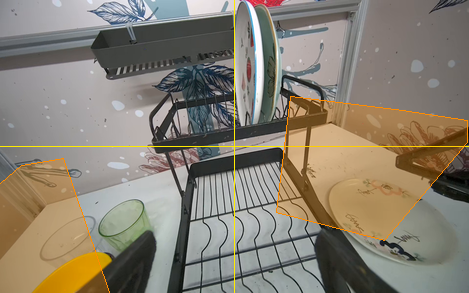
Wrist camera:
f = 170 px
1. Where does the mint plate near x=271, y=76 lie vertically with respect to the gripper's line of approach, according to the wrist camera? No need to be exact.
up: 6 centimetres
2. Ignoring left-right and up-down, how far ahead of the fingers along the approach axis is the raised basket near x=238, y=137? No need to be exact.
roughly 16 centimetres
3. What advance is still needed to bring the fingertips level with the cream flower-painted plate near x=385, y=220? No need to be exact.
roughly 17 centimetres
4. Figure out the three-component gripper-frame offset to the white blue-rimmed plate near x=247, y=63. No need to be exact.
right: 3 centimetres, then up: 7 centimetres, then forward: 27 centimetres
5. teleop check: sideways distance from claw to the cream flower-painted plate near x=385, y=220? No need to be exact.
right: 32 centimetres
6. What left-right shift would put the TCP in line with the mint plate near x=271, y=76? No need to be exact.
right: 5 centimetres
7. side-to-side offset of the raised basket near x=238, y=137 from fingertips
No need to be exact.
right: 1 centimetre
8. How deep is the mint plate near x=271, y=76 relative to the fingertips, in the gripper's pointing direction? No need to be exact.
roughly 18 centimetres
